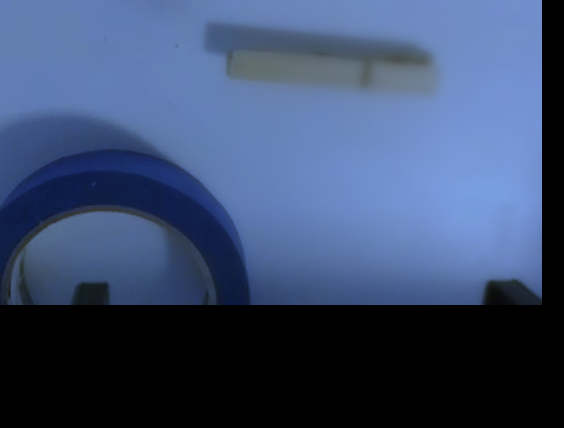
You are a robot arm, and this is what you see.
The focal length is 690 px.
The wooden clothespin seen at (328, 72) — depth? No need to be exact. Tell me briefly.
Looks like 25 centimetres.
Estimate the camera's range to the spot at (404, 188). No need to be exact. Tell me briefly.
About 28 centimetres from the camera.
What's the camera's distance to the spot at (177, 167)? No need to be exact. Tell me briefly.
It's roughly 26 centimetres from the lens.
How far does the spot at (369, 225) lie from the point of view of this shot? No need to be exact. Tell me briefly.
About 28 centimetres.
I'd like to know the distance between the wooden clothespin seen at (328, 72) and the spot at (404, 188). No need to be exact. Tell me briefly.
The distance is about 6 centimetres.
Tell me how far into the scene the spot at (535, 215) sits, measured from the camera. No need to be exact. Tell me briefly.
About 28 centimetres.
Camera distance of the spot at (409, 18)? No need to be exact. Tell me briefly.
26 centimetres or so.
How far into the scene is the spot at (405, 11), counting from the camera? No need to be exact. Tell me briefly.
I'd say 26 centimetres.
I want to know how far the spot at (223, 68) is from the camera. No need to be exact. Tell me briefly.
Depth: 25 centimetres.
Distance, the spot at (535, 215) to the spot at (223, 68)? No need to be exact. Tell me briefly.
It comes to 13 centimetres.
